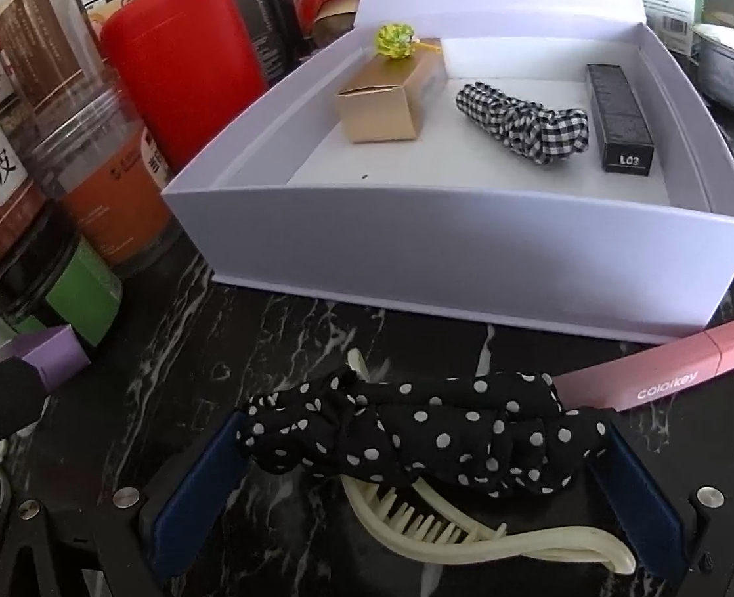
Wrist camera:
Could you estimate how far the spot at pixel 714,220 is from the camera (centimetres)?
7.2 centimetres
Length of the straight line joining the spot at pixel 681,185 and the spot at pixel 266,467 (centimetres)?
19.1 centimetres
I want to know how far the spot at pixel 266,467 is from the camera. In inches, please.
4.2 inches
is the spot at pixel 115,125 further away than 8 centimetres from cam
Yes
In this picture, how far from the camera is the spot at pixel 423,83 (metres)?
0.228 metres
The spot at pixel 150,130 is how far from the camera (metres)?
0.234 metres
